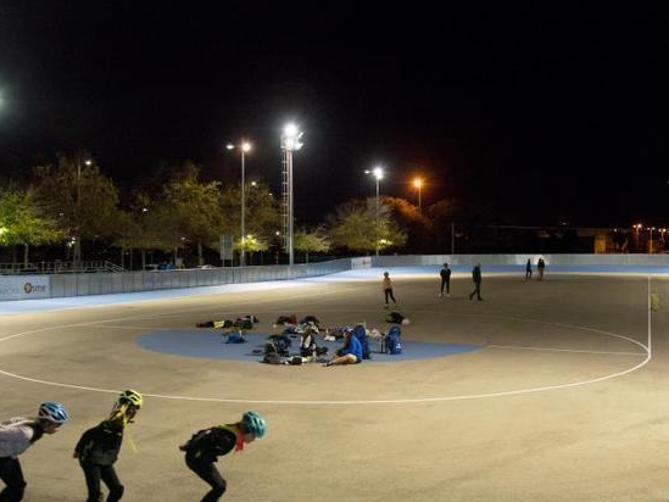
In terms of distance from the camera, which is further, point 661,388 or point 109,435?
point 661,388

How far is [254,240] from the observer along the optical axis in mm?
71791

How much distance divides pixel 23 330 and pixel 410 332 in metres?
12.2

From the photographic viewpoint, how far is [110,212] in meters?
64.7

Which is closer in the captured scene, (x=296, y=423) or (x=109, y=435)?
(x=109, y=435)

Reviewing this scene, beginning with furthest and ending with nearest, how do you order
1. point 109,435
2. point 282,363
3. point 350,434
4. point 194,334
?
point 194,334
point 282,363
point 350,434
point 109,435

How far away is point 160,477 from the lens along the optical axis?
29.5ft

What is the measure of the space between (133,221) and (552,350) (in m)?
53.0

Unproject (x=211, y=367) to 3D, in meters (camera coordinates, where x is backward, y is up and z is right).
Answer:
(-17.50, -2.59, -2.74)

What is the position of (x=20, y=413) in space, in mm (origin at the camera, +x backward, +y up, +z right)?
(-12493, -2610, -5043)

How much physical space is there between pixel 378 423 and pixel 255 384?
4.08 meters

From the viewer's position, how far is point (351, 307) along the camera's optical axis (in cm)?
3473

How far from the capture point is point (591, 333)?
24.9 m

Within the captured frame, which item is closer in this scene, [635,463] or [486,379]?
[635,463]

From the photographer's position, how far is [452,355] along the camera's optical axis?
1971 cm

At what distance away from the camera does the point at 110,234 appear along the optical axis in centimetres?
6626

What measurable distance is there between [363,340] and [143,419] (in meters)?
7.87

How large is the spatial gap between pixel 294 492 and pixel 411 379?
7875 mm

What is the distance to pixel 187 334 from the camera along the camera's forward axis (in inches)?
944

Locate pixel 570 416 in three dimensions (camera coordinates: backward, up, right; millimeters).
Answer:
(-12573, -2602, 3718)

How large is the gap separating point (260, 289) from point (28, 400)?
3471 cm

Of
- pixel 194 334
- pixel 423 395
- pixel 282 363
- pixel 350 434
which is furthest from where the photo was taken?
pixel 194 334

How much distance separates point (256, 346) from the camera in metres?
21.3
